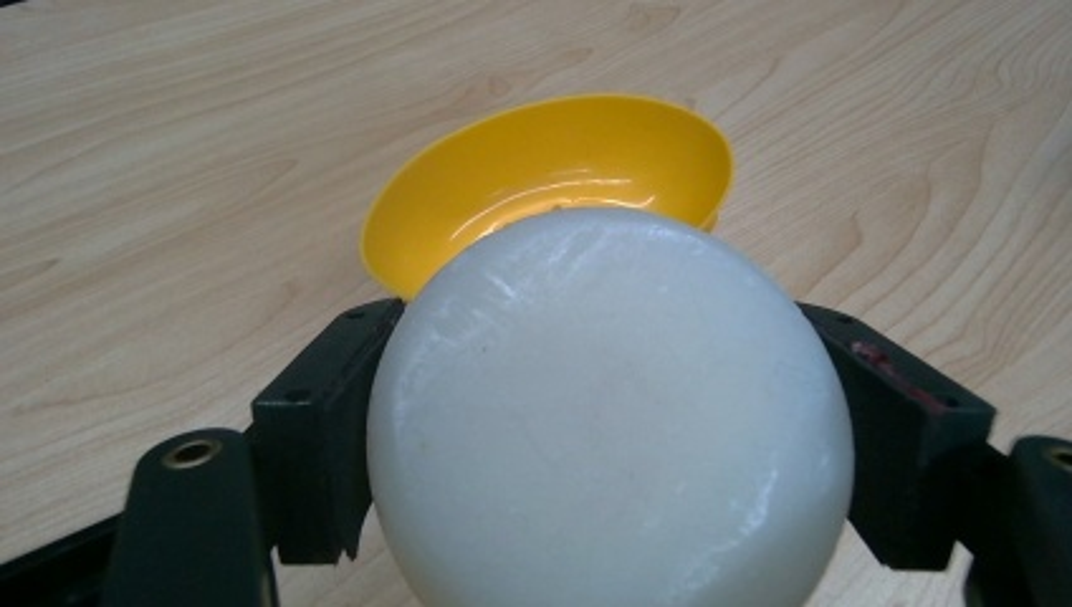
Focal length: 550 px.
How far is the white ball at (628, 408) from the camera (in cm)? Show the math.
Real size: about 6.4 cm
Edges: (372, 408), (845, 408)
Apparent size = 845 - 372 = 473 px
Distance = focal length * real size / apparent size = 550 * 6.4 / 473 = 7.4 cm
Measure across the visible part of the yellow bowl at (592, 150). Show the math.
Real size: about 12.4 cm
Edges: (365, 225), (727, 142)
Apparent size = sqrt((727 - 365)^2 + (225 - 142)^2) = 371 px
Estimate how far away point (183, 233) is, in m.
0.225
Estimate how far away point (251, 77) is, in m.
0.271
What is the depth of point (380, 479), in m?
0.072
